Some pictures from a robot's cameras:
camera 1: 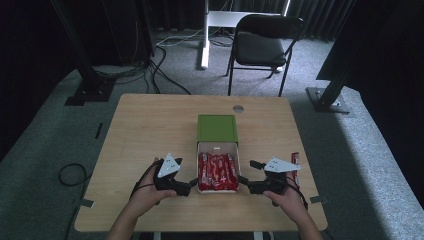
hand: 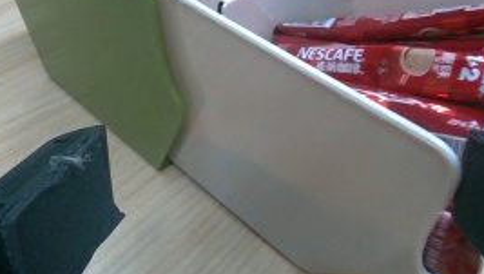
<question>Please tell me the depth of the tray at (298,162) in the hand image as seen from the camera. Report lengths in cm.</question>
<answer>12.6 centimetres</answer>
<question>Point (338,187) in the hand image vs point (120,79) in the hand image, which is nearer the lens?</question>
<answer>point (338,187) in the hand image</answer>
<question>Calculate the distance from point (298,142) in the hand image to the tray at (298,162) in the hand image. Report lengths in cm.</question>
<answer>1.0 centimetres</answer>
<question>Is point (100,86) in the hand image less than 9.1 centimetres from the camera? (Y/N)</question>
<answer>N</answer>
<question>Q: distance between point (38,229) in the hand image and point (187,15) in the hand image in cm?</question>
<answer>8.7 centimetres</answer>
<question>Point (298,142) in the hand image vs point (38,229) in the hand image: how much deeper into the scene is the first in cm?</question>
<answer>5.5 centimetres</answer>
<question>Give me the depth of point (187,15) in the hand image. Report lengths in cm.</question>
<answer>12.9 centimetres</answer>
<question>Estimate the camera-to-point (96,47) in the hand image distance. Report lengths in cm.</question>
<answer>18.5 centimetres</answer>
